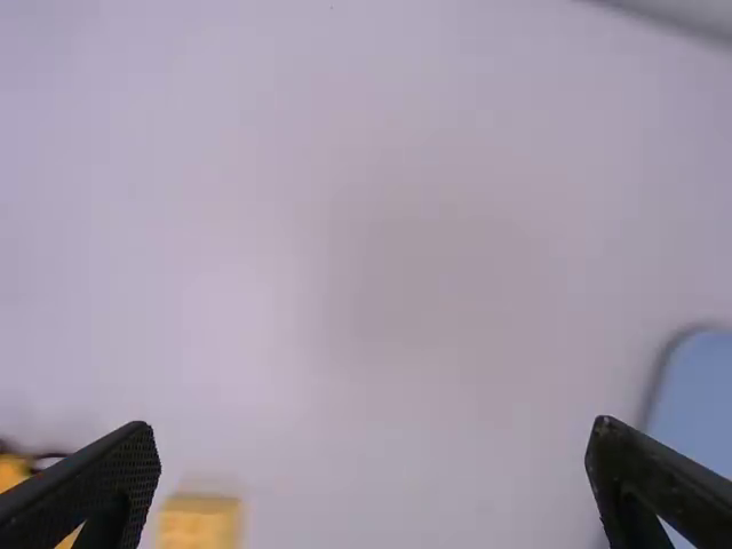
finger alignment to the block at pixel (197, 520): 11 centimeters left; 19 centimeters down
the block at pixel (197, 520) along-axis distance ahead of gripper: 11 centimeters
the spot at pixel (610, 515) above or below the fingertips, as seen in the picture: below
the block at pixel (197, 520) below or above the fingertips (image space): below
